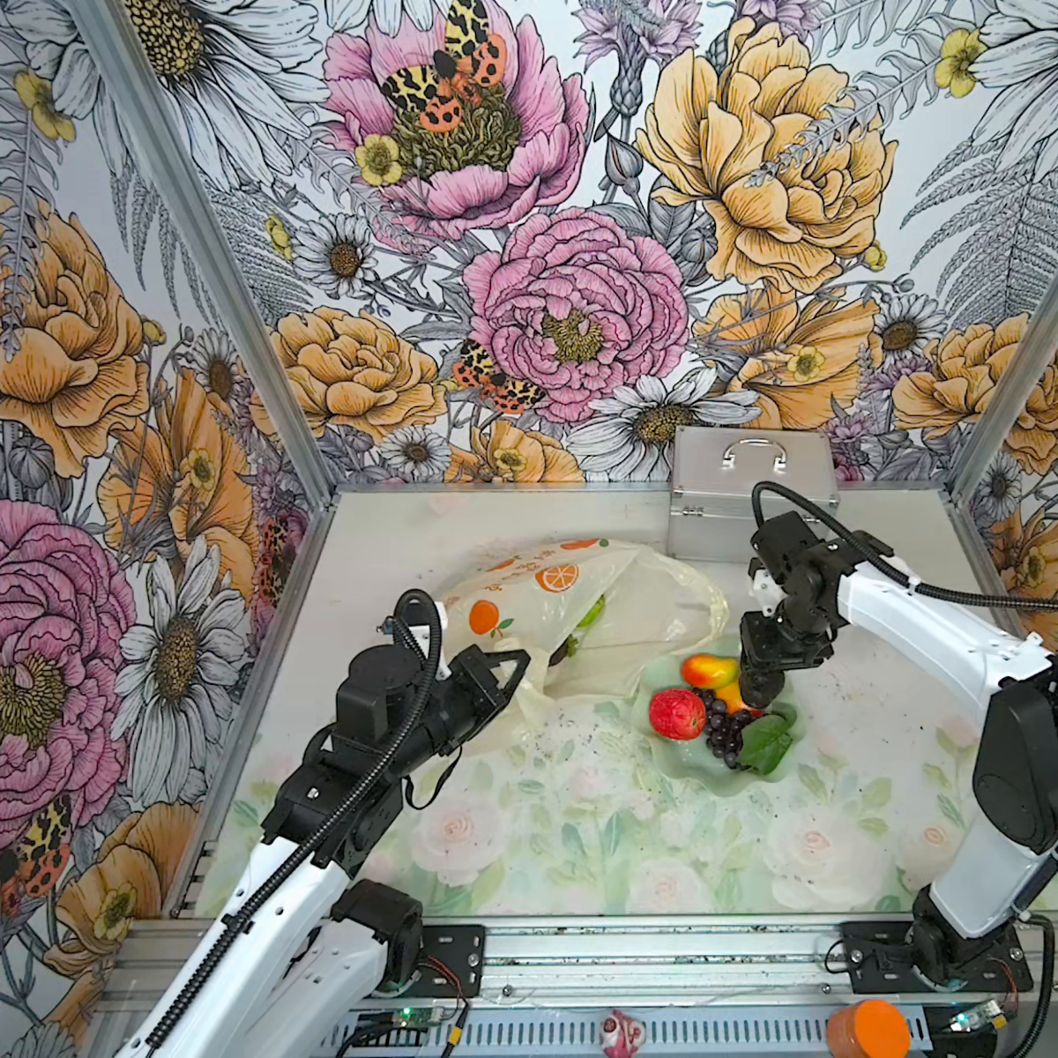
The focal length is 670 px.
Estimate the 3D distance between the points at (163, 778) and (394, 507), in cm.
56.1
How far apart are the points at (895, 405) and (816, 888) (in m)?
0.783
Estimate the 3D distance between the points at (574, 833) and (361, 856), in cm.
36.0
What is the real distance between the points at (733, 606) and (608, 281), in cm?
50.9
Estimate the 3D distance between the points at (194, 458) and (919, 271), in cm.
105.1
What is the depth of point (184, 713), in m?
0.878
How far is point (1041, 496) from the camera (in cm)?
106.4
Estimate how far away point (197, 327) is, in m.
0.927
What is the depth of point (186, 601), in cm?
88.9
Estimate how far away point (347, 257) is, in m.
0.953
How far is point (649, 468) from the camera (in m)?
1.275
